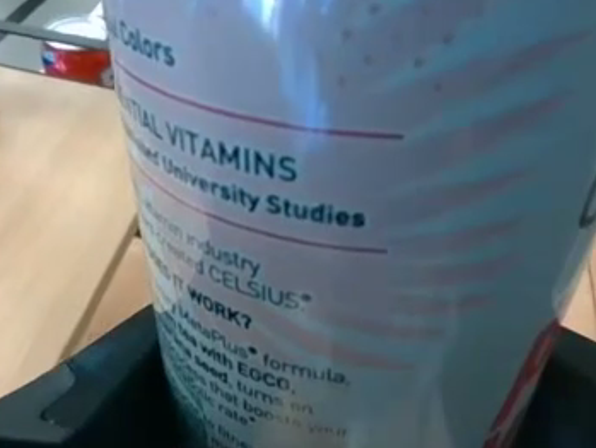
Suppose both were swapped for identical balls at the same spots. Which ball would appear larger, the red can at (79, 64) or the tall white can at (390, 64)?
Answer: the tall white can
If the two objects were actually the same size, which would look bigger in the image, the tall white can at (390, 64) or the red can at (79, 64)?
Answer: the tall white can
To guard the red can at (79, 64) against a sideways collision with the tall white can at (390, 64), on which side of the red can at (79, 64) should a bumper go, right or left?
Answer: right
Would a hand coming straight in from the left edge of the frame pass the tall white can at (390, 64)'s horizontal position before reaching the red can at (79, 64)'s?
Answer: no
